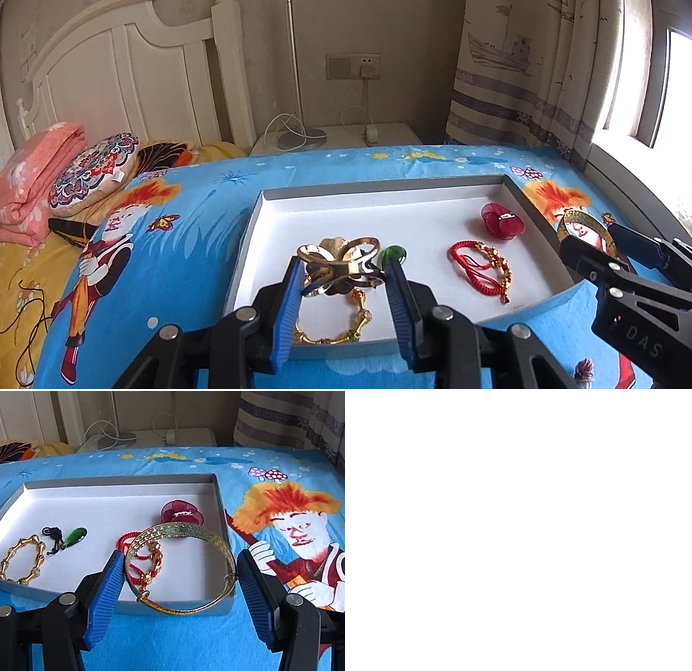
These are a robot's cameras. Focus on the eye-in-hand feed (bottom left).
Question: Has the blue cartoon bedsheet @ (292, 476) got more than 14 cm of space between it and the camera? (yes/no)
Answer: yes

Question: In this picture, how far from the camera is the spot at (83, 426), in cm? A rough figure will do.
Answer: In camera coordinates, the spot at (83, 426) has a depth of 86 cm.

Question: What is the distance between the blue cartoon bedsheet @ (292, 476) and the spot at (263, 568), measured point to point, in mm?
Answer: Taking depth into account, the blue cartoon bedsheet @ (292, 476) and the spot at (263, 568) are 193 mm apart.

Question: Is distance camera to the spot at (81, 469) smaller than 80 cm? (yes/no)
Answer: yes

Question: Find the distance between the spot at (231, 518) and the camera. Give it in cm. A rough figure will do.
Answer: Along the camera's viewing axis, the spot at (231, 518) is 27 cm out.

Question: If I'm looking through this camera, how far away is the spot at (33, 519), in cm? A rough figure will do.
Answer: In camera coordinates, the spot at (33, 519) has a depth of 28 cm.

